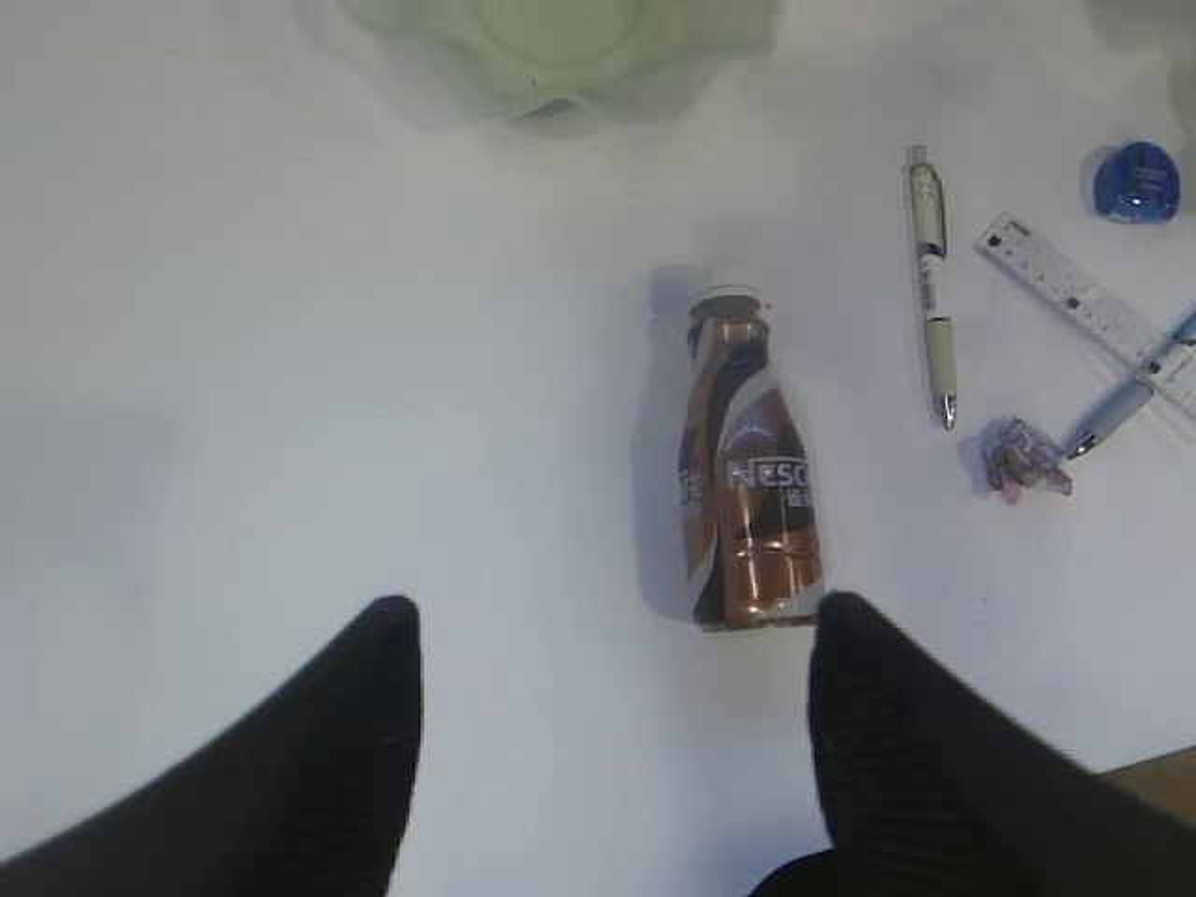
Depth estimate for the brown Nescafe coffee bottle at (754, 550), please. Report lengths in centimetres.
37.8 cm
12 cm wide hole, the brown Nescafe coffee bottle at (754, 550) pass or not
yes
